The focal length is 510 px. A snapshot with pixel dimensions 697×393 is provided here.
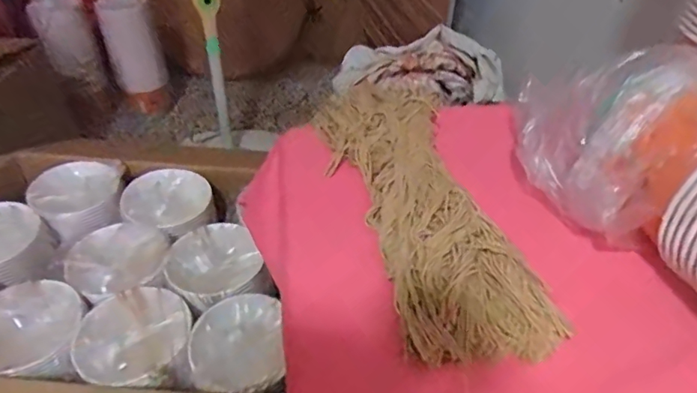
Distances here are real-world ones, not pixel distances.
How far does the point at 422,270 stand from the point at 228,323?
0.441 m

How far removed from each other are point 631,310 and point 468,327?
0.568ft

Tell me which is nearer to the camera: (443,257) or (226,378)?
(443,257)

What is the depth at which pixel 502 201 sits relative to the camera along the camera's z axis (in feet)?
1.953

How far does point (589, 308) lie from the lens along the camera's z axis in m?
0.458

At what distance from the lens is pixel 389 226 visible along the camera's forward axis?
0.464m

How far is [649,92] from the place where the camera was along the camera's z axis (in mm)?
457

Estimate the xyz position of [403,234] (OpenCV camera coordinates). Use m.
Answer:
(0.048, 0.033, 0.447)

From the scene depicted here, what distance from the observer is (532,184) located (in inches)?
20.51

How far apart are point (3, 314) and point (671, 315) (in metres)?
0.845

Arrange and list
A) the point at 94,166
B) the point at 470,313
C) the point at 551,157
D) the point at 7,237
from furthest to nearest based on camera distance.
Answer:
the point at 94,166 > the point at 7,237 > the point at 551,157 > the point at 470,313

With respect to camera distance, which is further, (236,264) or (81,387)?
(236,264)

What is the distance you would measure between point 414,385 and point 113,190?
2.623 feet

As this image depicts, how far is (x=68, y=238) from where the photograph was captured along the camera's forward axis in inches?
37.02

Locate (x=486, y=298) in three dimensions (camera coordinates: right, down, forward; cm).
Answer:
(10.8, 8.0, 40.3)

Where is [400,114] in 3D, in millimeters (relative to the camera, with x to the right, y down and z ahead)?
(57, -90, 565)

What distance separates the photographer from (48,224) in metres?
0.925

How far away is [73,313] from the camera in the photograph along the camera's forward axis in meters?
0.760

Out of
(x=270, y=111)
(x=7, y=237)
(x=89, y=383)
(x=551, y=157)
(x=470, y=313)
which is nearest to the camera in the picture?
(x=470, y=313)

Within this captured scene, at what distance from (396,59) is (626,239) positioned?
0.821 meters

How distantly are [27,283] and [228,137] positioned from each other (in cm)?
116.9

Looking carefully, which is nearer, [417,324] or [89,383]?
[417,324]

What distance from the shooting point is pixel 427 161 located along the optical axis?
50.3cm
